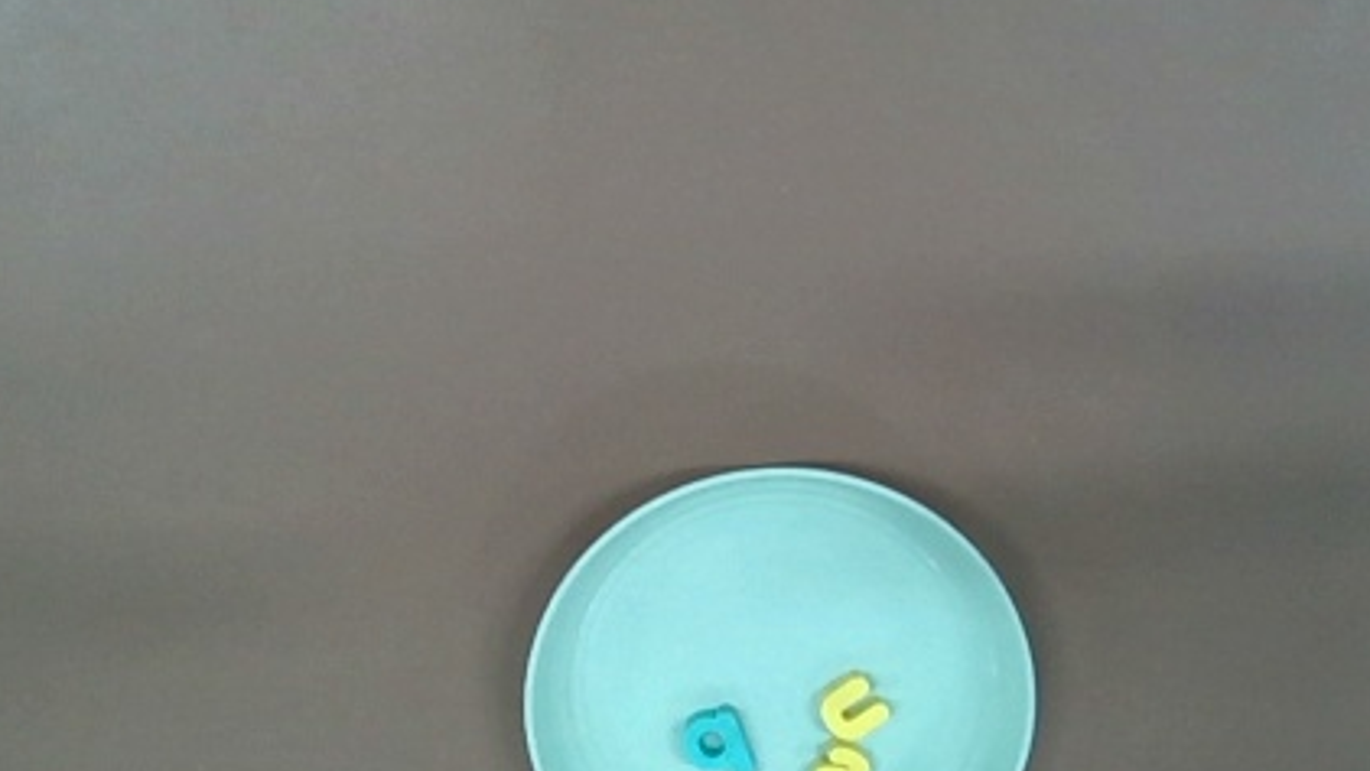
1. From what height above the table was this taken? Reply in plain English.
It's 473 mm up.
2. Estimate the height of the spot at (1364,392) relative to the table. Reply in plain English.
It's 0 mm up.
